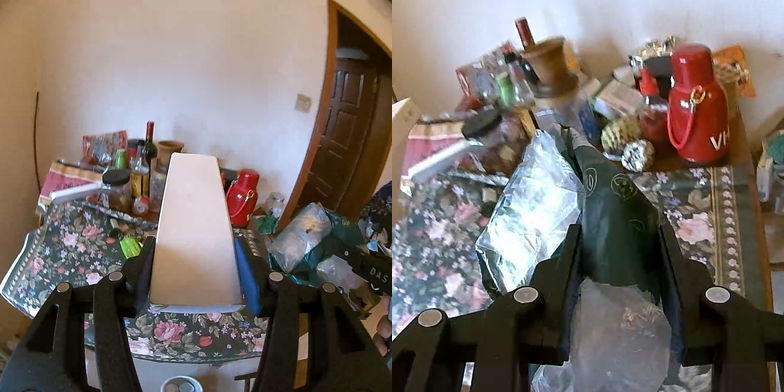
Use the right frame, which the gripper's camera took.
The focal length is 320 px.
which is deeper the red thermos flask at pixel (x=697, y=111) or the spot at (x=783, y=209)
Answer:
the spot at (x=783, y=209)
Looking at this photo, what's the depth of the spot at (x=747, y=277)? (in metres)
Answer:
0.352 m
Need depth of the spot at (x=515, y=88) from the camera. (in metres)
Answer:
0.654 m
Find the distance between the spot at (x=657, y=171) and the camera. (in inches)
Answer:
21.2 in
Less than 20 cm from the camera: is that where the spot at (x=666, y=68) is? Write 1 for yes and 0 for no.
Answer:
0
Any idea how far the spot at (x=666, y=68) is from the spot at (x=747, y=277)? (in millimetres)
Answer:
359 mm
